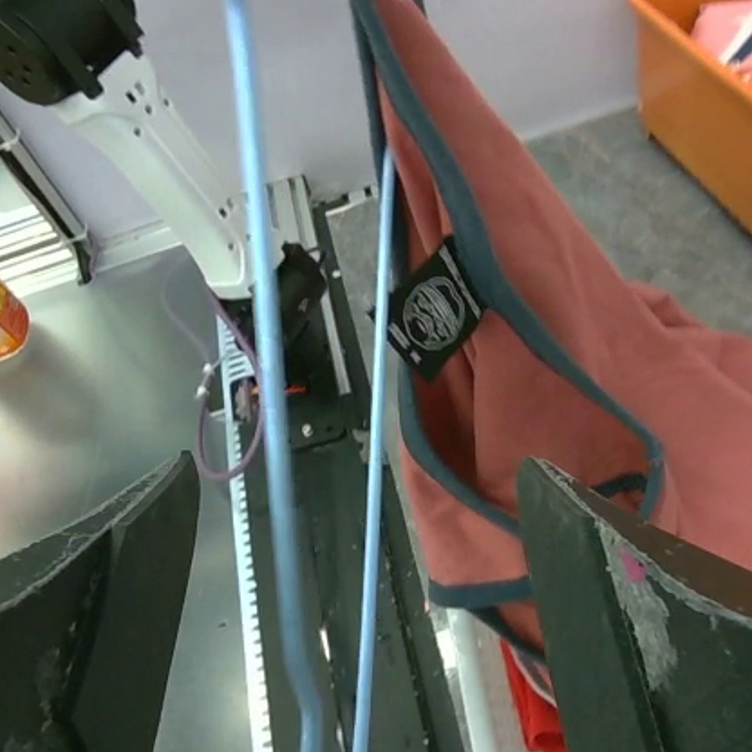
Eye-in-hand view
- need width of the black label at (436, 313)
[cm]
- About 4 centimetres.
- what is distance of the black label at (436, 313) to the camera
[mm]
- About 263 millimetres.
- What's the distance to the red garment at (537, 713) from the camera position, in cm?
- About 43 centimetres.
